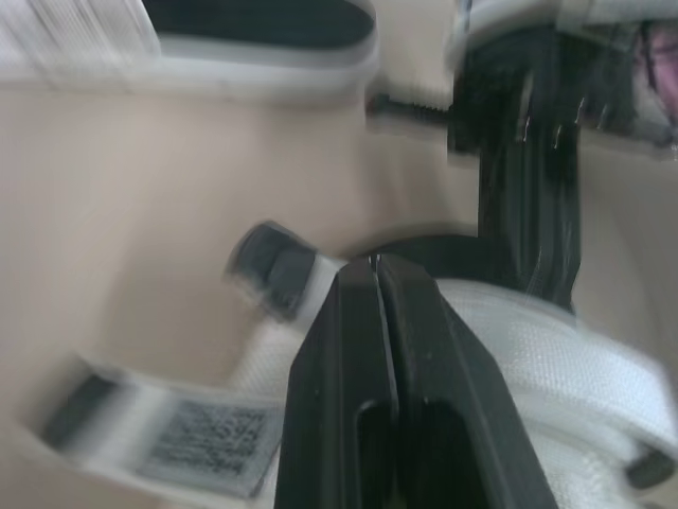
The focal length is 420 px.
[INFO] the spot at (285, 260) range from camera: 10.0 centimeters.
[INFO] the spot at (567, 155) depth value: 13.5 centimeters.
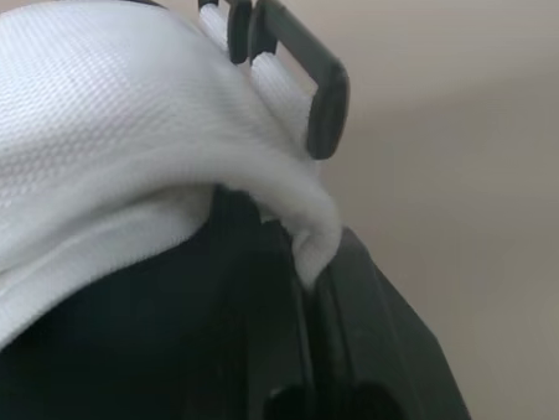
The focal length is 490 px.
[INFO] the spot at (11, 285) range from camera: 6.4 centimeters.
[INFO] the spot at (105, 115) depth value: 6.9 centimeters.
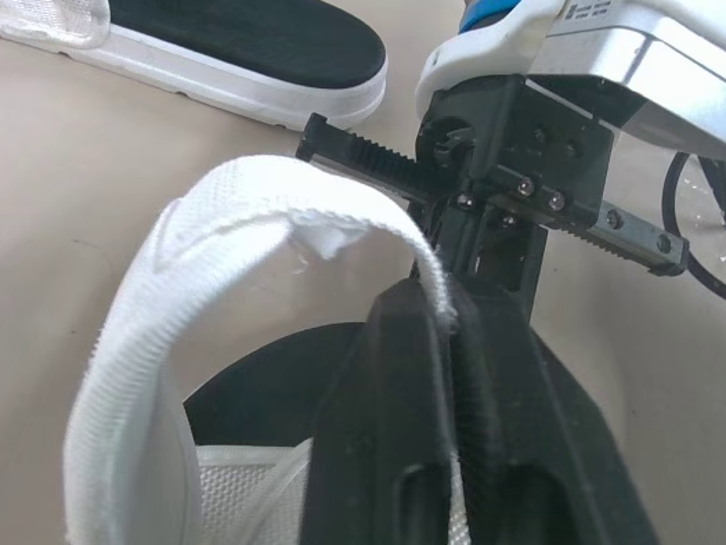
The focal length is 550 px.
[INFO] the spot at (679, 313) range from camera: 24.5 centimeters.
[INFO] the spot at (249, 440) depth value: 13.5 centimeters.
